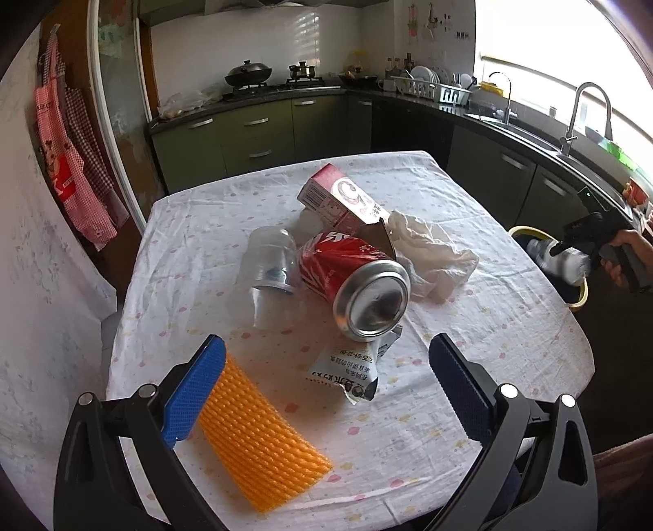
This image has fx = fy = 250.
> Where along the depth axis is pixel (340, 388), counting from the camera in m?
0.195
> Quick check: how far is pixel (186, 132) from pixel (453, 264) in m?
1.503
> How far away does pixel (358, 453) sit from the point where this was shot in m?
0.155
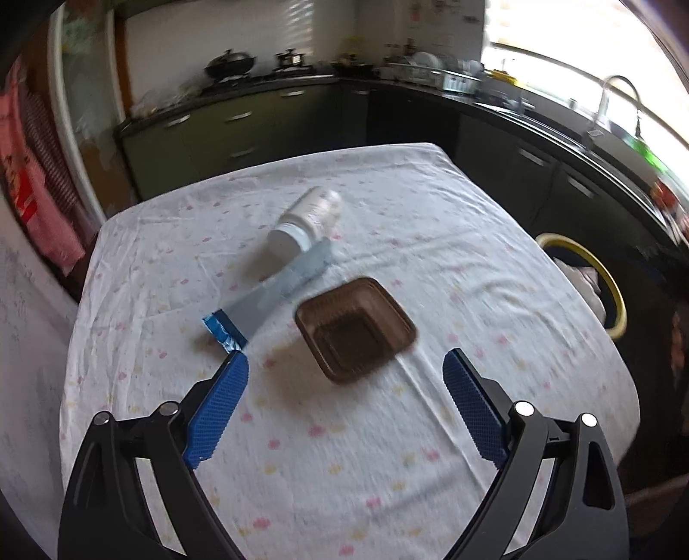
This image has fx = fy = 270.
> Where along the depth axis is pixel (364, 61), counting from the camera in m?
1.336
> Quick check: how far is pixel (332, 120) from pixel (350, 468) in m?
1.658
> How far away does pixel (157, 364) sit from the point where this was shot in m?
0.176
